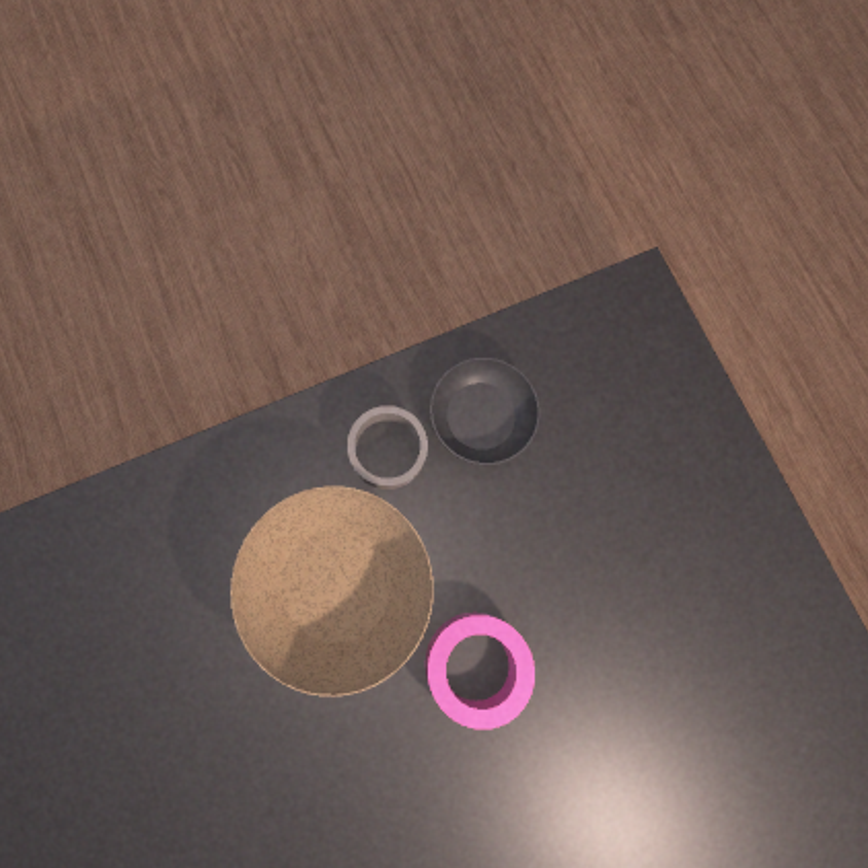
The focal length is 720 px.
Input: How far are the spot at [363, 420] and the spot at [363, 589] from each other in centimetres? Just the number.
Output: 19
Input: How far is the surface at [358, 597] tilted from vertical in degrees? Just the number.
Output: 90
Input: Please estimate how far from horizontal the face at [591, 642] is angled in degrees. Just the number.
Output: 0
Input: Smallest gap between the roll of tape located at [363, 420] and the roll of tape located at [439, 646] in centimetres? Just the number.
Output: 16
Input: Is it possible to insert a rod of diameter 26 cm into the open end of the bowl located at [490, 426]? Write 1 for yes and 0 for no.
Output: 0
